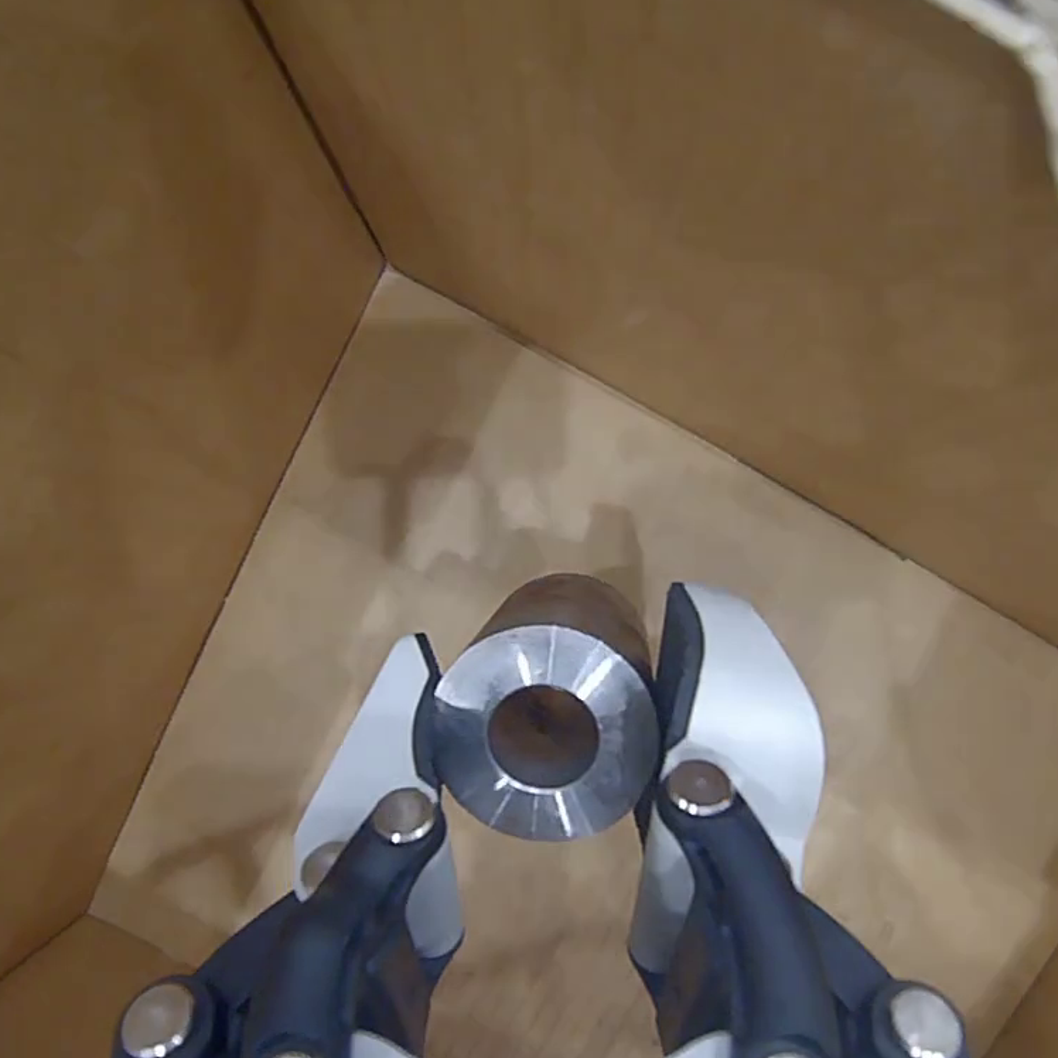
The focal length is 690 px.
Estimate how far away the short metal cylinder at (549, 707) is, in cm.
10.9
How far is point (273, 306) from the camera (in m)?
0.14
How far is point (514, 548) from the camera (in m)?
0.20
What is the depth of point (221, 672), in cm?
20.6
